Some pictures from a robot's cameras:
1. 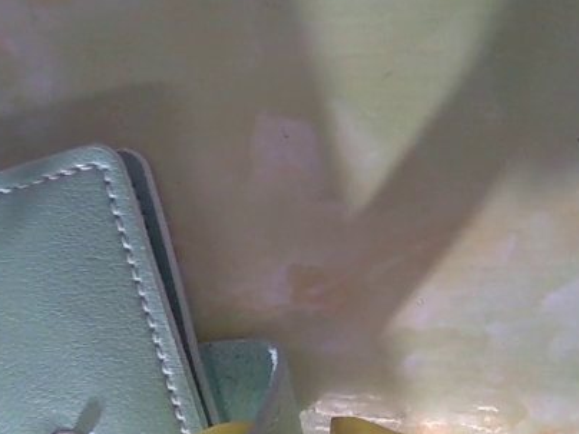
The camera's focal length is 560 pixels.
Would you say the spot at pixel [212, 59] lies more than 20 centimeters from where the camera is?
nope
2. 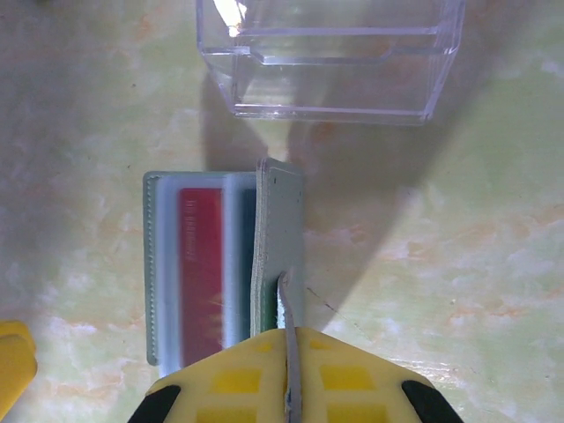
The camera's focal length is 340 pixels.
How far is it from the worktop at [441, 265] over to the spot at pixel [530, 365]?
6.4 centimeters
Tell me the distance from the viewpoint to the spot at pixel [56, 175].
21.6 centimeters
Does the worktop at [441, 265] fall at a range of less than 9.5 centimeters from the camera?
nope
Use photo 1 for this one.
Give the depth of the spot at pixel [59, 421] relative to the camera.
10.0 centimeters
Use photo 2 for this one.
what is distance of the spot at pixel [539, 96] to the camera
16.0 centimeters
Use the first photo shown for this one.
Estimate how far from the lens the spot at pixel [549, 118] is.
9.7 centimeters
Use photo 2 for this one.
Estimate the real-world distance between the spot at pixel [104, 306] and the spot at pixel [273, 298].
13.4 centimeters
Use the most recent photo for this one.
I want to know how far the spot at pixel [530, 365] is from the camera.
16.7 centimeters
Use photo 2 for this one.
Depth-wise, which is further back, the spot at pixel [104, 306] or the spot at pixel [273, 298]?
the spot at pixel [104, 306]
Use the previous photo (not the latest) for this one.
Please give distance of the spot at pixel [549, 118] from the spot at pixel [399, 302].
4.3 centimeters
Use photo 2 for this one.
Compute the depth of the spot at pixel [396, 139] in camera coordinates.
17.4 centimeters
